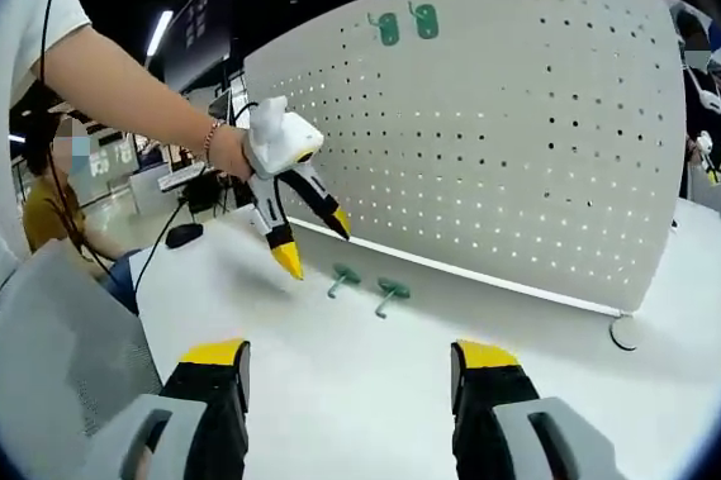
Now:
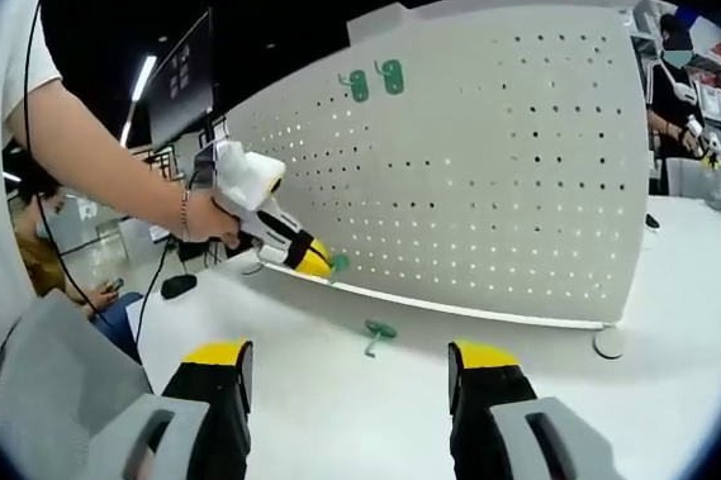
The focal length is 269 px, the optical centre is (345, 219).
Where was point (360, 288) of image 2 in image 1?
[375, 243]
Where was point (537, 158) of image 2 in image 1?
[574, 124]
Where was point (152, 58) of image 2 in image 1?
[168, 12]
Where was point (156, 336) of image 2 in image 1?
[158, 286]
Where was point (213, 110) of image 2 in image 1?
[230, 59]
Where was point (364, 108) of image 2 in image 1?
[392, 52]
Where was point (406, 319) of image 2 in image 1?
[422, 280]
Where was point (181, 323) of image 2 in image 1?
[185, 274]
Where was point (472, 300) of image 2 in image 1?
[491, 267]
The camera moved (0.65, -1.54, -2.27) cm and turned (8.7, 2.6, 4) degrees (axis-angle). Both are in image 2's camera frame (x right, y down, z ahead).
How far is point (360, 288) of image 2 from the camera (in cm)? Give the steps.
Match in image 1: (375, 243)
Lens distortion: small
With the camera's turn undone = (375, 243) rotated by (-8.7, -2.6, -4) degrees = (366, 283)
Disparity in x = 366 - 360 = 6 px, too small to triangulate
Estimated depth ≈ 43.5 cm
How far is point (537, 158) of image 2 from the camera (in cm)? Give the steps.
Match in image 1: (574, 124)
Lens distortion: too large to triangulate
Estimated depth ≈ 21.9 cm
